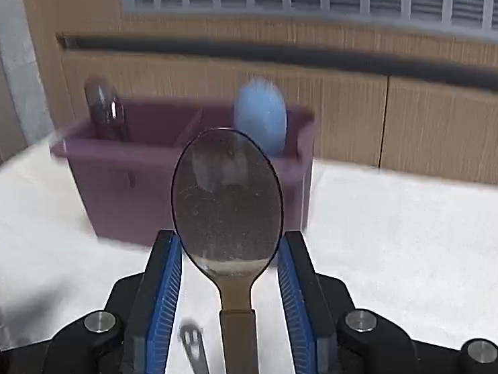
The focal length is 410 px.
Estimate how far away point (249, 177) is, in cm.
12.1
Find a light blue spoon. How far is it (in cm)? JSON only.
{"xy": [262, 113], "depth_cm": 23.6}
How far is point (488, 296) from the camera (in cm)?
24.8
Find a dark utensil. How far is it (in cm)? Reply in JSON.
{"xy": [105, 109], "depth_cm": 33.7}
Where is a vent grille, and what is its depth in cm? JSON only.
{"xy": [399, 0], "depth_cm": 32.6}
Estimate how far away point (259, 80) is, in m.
0.43
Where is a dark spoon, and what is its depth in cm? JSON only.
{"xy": [227, 203], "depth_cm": 12.1}
